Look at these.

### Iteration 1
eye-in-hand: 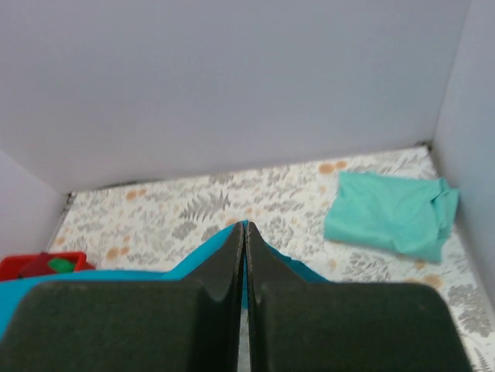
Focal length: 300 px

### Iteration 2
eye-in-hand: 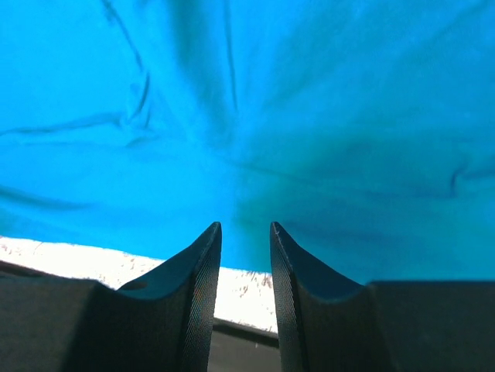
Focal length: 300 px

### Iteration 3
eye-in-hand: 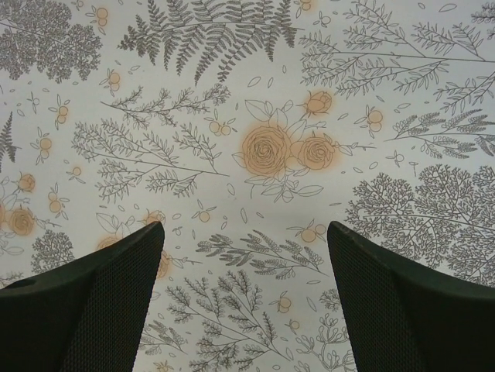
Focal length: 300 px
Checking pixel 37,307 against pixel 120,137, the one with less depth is pixel 37,307.
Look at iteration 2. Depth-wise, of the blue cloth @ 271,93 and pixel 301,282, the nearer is pixel 301,282.
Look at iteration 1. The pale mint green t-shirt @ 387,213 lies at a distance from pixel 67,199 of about 1.056 m.
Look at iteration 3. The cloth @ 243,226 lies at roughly 0.257 m from the camera.
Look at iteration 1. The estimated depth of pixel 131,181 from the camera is 1.023 m.
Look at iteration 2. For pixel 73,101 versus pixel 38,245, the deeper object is pixel 38,245.
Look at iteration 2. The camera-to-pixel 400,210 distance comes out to 0.129 m.
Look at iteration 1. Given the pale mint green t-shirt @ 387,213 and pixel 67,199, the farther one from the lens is pixel 67,199.
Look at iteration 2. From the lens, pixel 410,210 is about 0.127 m away.
